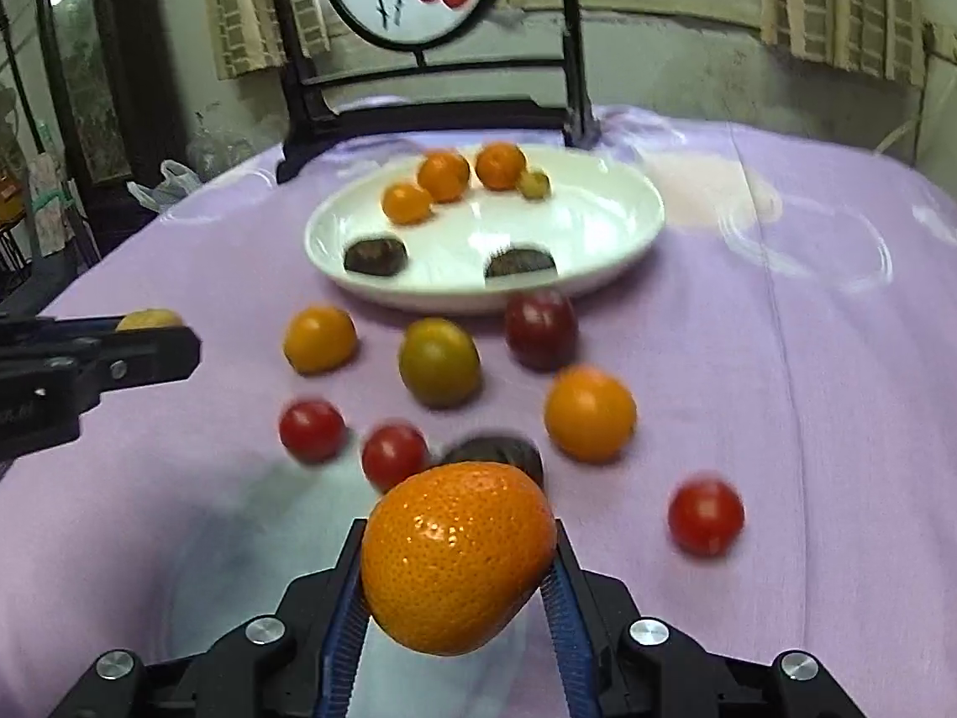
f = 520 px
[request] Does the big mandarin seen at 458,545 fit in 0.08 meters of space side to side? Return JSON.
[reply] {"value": true}
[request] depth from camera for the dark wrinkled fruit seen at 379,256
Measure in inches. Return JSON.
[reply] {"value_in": 12.5}
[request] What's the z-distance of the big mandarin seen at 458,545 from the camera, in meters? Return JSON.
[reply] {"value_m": 0.089}
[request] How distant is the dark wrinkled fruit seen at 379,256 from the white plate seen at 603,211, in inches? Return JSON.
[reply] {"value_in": 7.0}
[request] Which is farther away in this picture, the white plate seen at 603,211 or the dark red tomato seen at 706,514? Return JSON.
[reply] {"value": "white plate"}
